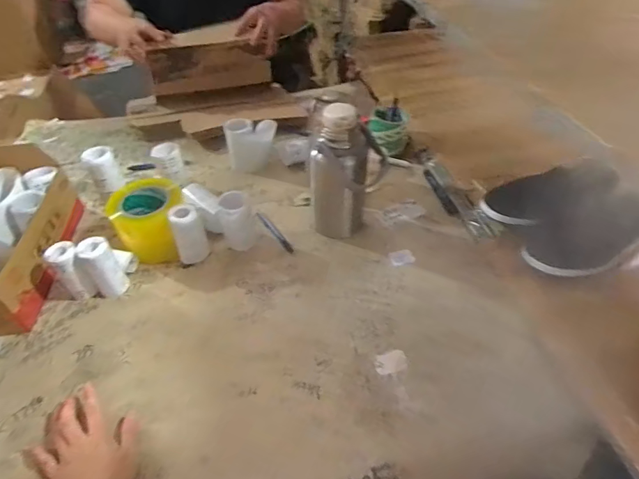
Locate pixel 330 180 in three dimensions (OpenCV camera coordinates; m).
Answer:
(0.018, -0.096, 0.694)

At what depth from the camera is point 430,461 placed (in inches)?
22.42

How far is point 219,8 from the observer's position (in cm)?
125.6

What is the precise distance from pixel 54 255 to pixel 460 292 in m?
0.626

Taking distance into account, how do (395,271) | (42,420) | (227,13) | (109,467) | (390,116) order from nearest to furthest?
(109,467), (42,420), (395,271), (390,116), (227,13)

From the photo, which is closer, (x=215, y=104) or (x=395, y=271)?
(x=395, y=271)

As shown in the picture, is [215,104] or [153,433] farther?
[215,104]

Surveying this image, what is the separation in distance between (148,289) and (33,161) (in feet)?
1.252

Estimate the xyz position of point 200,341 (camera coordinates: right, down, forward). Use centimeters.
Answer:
(-17.5, 15.0, 62.5)

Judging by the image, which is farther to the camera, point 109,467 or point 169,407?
point 169,407

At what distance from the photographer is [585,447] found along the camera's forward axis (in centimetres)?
60.0

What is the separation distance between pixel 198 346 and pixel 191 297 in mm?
92

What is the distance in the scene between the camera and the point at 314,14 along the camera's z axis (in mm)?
2351

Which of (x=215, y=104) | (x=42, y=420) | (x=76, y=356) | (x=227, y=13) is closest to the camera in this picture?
(x=42, y=420)

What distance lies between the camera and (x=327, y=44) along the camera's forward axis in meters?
2.372

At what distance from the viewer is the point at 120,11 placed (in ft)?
4.067

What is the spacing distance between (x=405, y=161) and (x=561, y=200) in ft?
1.162

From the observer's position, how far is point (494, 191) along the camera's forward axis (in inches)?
30.57

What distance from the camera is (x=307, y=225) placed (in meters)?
0.802

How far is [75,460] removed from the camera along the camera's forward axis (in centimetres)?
49.8

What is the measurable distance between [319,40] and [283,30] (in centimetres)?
138.0

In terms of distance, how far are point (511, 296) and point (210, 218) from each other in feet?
1.690

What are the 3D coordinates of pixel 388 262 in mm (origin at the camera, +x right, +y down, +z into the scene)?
(120, 41, 742)
